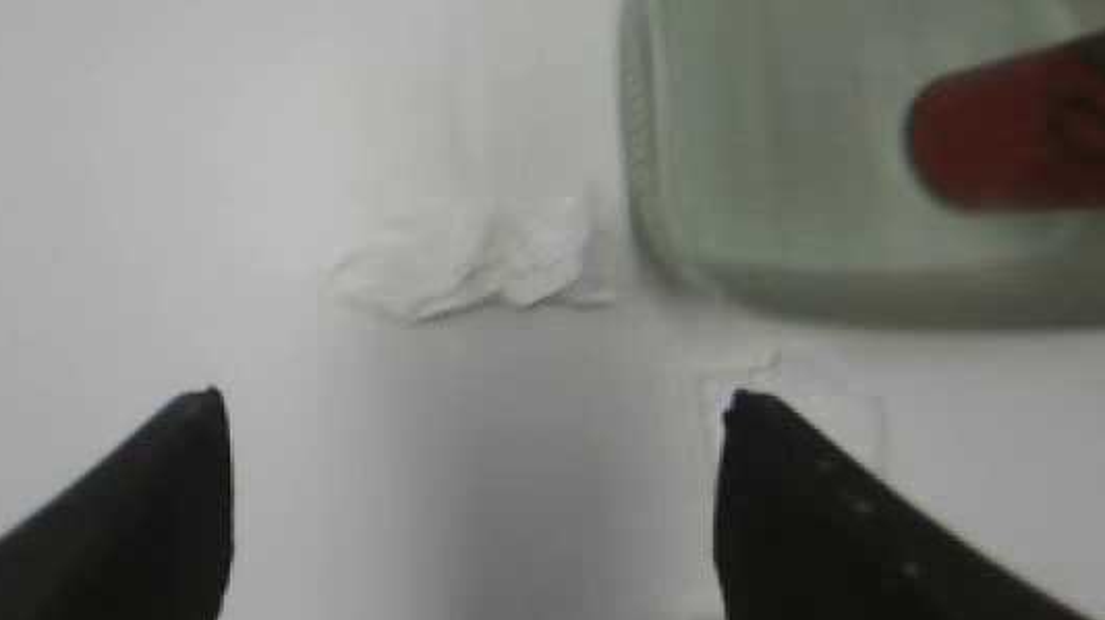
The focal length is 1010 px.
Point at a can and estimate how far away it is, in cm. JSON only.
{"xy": [1021, 137], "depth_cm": 33.9}
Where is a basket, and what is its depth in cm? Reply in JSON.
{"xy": [658, 146], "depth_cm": 38.7}
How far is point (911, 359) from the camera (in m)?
0.386
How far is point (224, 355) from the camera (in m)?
0.372
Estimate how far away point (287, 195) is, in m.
0.377
